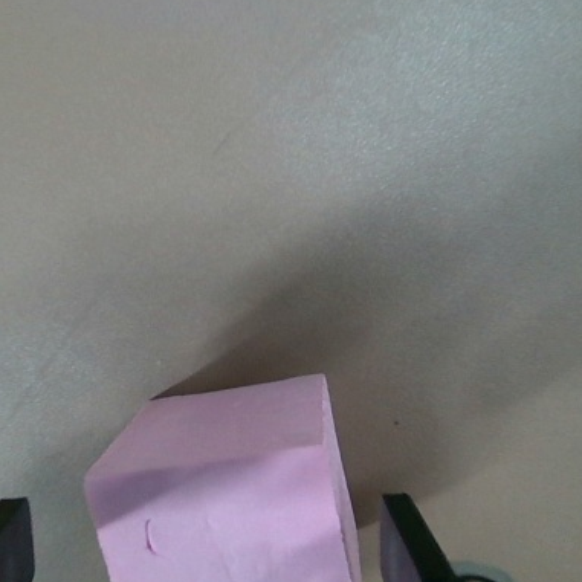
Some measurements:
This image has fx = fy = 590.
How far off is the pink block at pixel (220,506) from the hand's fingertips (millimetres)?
26 mm
